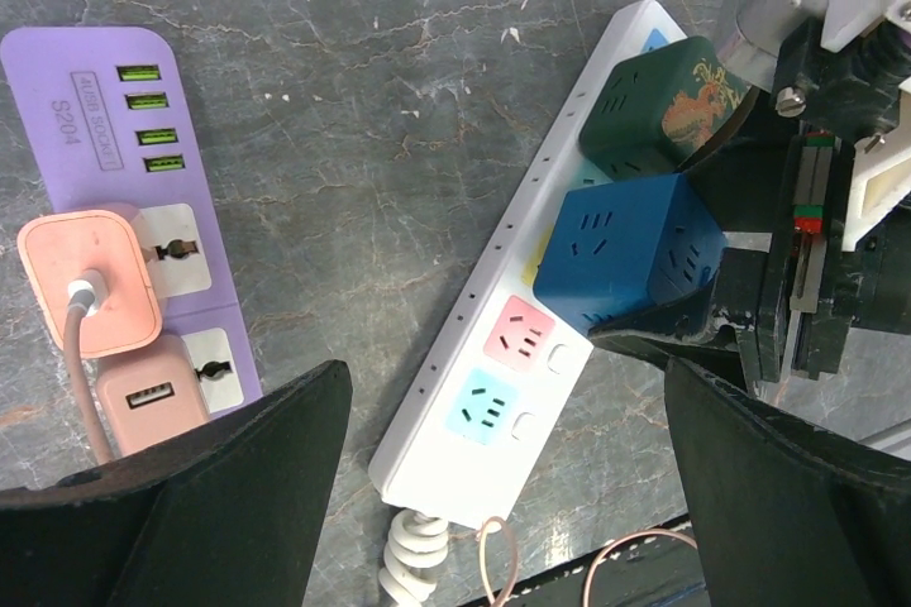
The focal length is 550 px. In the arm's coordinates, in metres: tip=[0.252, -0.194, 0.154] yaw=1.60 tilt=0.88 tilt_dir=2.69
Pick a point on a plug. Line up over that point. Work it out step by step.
Plug: at (76, 245)
Where the gripper would land: (366, 309)
Gap right in the picture ≈ -0.101 m
Gap up in the picture ≈ 0.035 m
Picture right, in the arm's axes = (cos(yaw), sin(yaw)) = (cos(1.60), sin(1.60)) = (-0.029, 1.000)
Picture up, in the arm's axes = (-sin(yaw), cos(yaw)) = (-1.000, -0.029)
Move = gap right × picture right + gap up × picture up = -0.101 × (-0.029, 1.000) + 0.035 × (-1.000, -0.029) = (-0.032, -0.102) m
Goal = tip + move = (0.252, -0.194) + (-0.032, -0.102) = (0.220, -0.296) m
Length of the move = √((-0.032)² + (-0.102)²) = 0.107 m
Lined up to begin with (within 0.02 m)? 0.107 ≥ 0.02, so no
